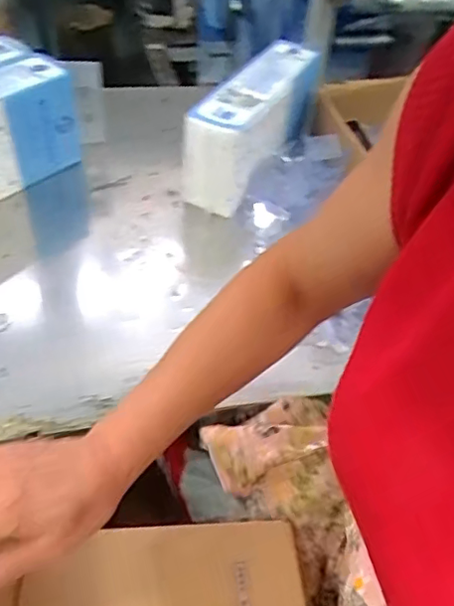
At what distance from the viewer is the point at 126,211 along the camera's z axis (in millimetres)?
856

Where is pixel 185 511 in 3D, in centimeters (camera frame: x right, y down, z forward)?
(-8.1, 40.4, 108.2)

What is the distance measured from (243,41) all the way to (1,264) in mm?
1957

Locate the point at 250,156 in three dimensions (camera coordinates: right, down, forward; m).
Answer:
(0.035, -0.217, 0.817)

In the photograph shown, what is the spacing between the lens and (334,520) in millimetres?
625

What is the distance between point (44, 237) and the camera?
93.0 cm

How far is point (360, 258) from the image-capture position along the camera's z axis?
430 mm

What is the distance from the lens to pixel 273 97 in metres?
0.840

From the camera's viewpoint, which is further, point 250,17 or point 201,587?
point 250,17

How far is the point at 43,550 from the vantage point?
0.373 meters

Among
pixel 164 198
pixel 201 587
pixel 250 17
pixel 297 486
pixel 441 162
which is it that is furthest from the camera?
pixel 250 17

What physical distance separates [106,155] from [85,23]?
187.1 centimetres

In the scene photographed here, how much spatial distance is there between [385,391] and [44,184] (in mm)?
763

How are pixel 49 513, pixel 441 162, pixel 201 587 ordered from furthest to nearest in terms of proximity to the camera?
pixel 201 587, pixel 49 513, pixel 441 162

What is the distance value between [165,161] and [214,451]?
52.9 centimetres

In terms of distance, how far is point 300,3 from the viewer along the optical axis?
7.536 ft

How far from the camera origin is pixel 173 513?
1.077 m

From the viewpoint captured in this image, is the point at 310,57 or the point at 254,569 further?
the point at 310,57

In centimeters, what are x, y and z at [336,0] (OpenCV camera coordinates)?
(26.5, -73.3, 133.2)

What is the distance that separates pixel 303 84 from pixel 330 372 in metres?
0.541

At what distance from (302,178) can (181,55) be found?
5.585 feet

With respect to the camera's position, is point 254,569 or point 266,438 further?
point 266,438

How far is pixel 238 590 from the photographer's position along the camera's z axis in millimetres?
524
